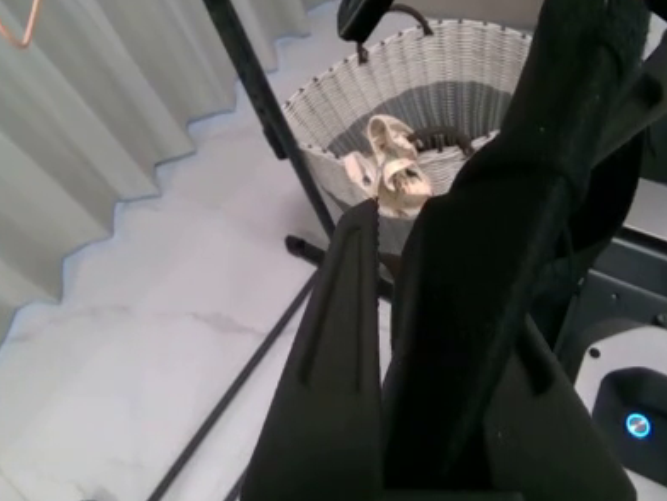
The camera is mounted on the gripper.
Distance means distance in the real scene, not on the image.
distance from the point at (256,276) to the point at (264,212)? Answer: Approx. 0.20 m
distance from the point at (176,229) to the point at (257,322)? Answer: Approx. 0.40 m
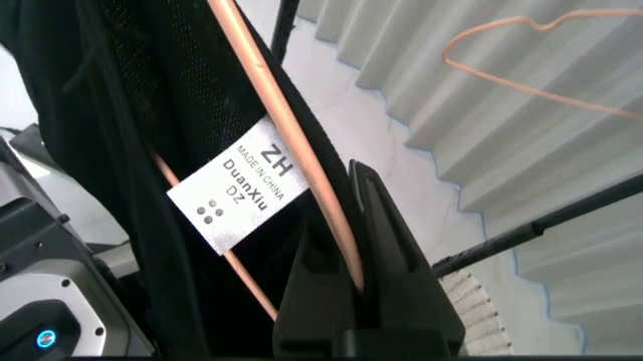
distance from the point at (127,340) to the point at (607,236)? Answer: Approx. 1.37 m
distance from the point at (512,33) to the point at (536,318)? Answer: Approx. 1.10 m
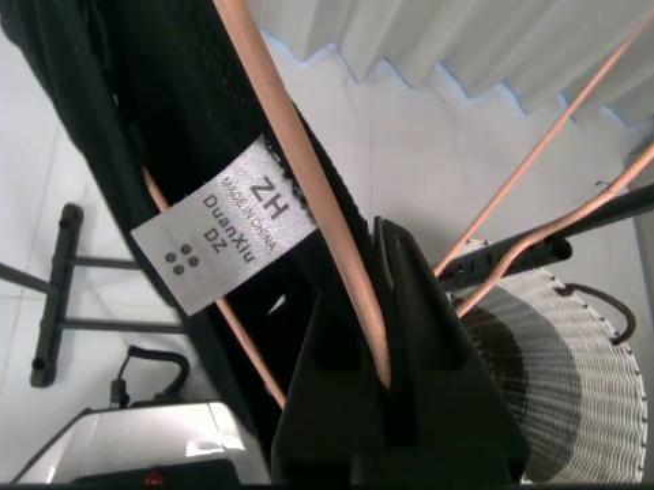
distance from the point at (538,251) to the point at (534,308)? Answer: Approx. 0.47 m
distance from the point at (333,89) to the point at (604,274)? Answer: Approx. 0.99 m
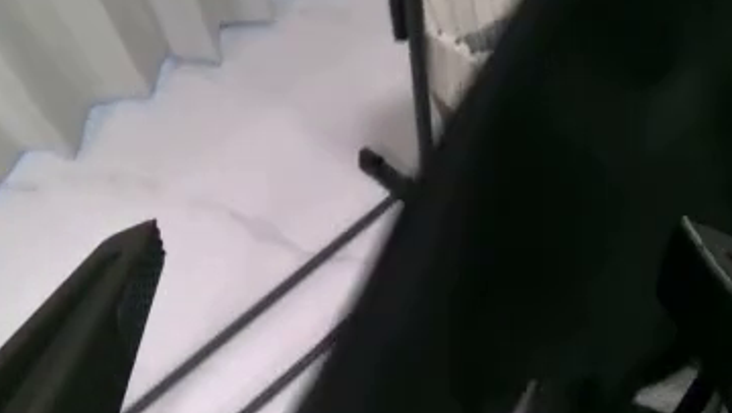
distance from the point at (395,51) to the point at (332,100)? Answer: Approx. 0.19 m
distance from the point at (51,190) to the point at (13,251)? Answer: Approx. 0.15 m
